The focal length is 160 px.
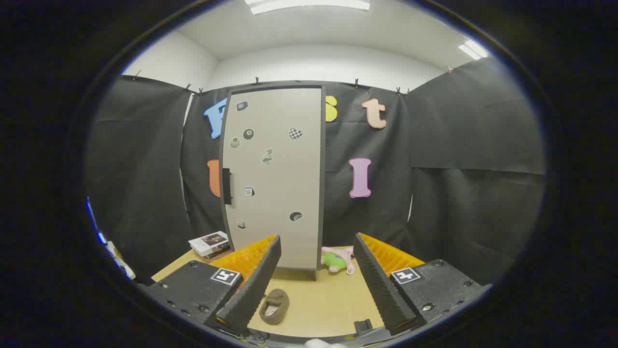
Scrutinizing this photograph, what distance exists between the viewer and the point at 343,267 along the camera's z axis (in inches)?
26.41

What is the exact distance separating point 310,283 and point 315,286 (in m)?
0.029

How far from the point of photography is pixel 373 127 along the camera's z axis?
100.2 centimetres

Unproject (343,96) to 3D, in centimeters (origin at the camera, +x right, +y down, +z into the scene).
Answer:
(21.5, -69.6, 99.1)

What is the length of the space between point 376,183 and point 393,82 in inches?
40.93

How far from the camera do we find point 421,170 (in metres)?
0.903

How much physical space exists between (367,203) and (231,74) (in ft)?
5.859

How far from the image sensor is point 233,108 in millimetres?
477

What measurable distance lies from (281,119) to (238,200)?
1.151 ft

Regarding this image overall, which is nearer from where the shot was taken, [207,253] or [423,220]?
[207,253]

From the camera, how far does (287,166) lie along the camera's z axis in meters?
0.502

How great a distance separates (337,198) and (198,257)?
999 mm

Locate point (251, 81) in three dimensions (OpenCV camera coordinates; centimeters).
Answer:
(-54.0, -97.1, 103.1)

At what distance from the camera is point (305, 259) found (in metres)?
0.537

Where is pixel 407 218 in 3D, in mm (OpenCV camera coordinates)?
(723, 337, 1046)

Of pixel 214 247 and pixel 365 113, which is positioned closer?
pixel 214 247

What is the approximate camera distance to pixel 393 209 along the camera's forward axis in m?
1.045

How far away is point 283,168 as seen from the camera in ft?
1.647

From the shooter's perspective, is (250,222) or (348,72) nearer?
(250,222)

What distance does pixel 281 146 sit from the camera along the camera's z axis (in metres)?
0.494

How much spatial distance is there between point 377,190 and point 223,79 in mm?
1770
